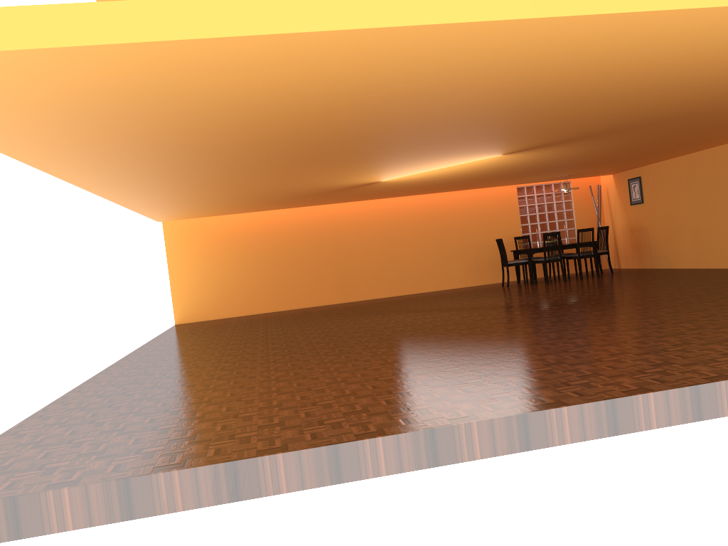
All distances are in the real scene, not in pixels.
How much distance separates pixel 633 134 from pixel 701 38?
340 cm

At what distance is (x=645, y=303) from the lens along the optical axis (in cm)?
610

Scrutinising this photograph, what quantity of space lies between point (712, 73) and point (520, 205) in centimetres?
741

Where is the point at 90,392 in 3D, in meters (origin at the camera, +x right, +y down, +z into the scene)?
(-2.03, 0.89, 4.69)

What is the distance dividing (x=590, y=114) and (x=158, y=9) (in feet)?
12.6

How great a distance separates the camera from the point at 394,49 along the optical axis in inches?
116

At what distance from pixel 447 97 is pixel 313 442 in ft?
7.84

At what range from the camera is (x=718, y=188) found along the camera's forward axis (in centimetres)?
886

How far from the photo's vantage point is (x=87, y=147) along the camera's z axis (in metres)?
4.25

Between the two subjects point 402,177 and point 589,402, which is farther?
point 402,177

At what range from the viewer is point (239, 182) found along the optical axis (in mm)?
6750

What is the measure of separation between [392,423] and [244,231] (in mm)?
8375

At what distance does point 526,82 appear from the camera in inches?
153

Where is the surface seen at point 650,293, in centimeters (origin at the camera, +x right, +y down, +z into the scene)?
(311, 23, 684)

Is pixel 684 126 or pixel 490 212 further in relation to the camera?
pixel 490 212

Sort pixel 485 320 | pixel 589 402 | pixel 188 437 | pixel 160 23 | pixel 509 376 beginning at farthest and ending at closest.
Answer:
pixel 485 320 > pixel 509 376 > pixel 188 437 > pixel 589 402 > pixel 160 23

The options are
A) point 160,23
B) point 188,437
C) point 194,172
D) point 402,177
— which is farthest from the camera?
point 402,177

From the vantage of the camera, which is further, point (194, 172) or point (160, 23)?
point (194, 172)

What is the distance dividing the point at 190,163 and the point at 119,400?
207 centimetres

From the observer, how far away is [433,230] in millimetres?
11344

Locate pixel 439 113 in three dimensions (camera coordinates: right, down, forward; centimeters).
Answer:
(54, -113, 448)

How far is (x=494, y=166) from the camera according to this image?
26.4 feet

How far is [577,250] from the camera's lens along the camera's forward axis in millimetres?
10079
